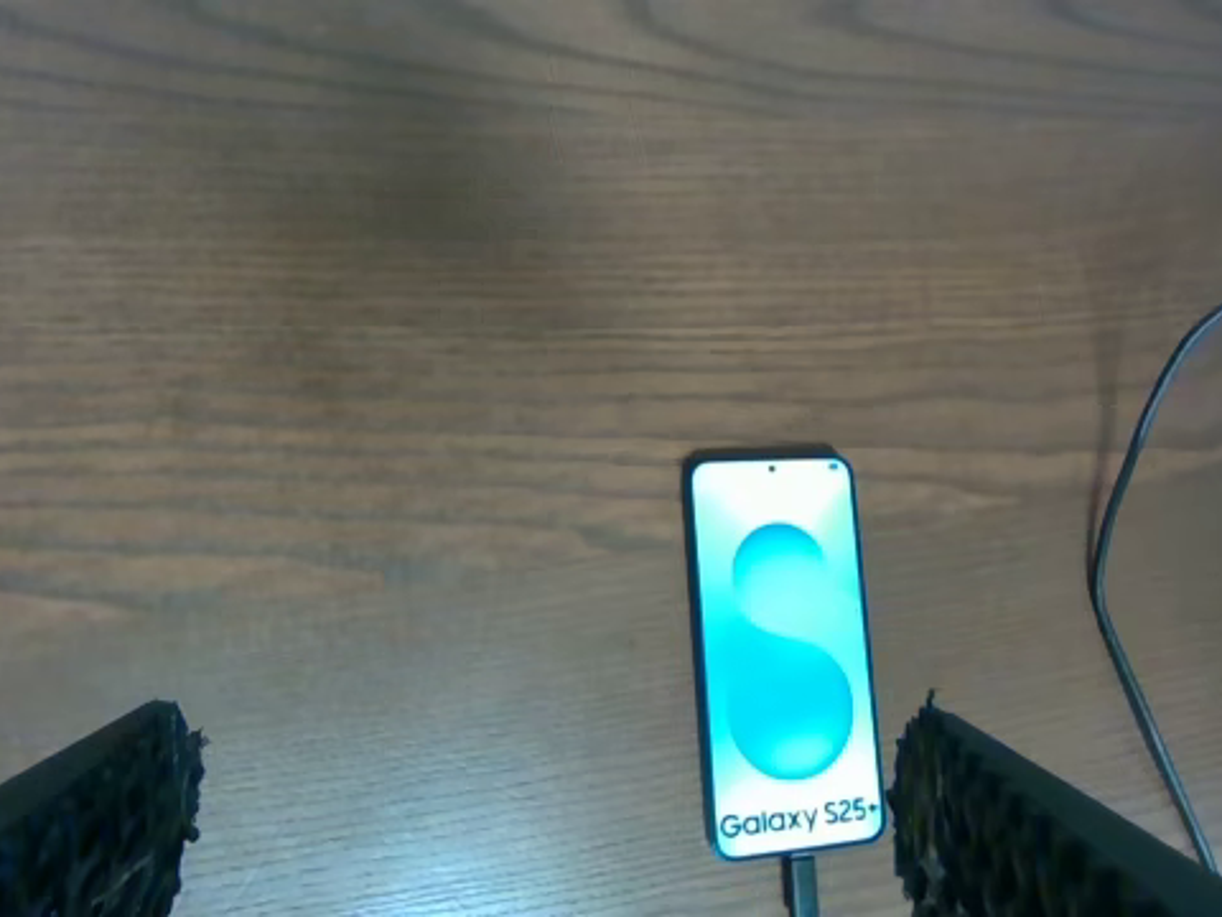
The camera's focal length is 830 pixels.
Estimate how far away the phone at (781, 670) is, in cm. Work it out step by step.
Actual span ≈ 15.9 cm
Opposite edges: (762, 449), (798, 850)
Span in the image = √((798 − 762)² + (850 − 449)²) = 403 px
Distance = focal length × actual span / span in the image = 830 × 15.9 / 403 = 32.7 cm
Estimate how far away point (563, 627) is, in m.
0.322
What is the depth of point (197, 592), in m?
0.293
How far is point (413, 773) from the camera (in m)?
0.301
